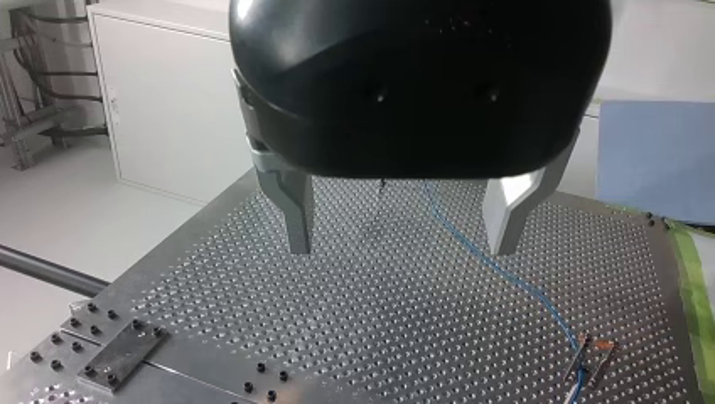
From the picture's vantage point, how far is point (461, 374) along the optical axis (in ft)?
2.113

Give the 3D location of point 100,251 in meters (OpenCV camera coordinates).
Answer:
(-0.917, 0.118, 1.794)

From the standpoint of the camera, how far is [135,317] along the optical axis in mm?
661

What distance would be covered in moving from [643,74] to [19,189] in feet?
7.409

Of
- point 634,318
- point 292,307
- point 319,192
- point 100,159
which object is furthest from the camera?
point 100,159

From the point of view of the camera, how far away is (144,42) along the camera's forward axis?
1.783 meters

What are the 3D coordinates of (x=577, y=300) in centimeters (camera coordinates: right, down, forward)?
(33.1, 12.8, 79.4)

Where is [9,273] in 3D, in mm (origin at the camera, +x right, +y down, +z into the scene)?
(-1193, 188, 1729)

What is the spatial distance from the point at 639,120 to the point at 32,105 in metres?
2.355

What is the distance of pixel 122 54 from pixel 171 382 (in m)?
1.601

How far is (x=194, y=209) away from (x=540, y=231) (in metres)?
1.510

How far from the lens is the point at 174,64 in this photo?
179.1cm

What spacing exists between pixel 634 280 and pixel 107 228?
1.755 meters

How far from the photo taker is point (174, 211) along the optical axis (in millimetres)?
2044

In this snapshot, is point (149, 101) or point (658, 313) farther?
point (149, 101)

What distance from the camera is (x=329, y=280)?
0.766 metres

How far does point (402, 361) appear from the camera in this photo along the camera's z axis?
65.3 cm

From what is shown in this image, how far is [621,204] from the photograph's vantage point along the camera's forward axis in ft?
3.549

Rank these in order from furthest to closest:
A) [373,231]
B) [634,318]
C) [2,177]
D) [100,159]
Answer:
1. [100,159]
2. [2,177]
3. [373,231]
4. [634,318]

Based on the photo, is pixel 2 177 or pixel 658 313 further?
pixel 2 177

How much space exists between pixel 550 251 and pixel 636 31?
83.6cm

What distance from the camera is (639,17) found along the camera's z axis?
1356 millimetres
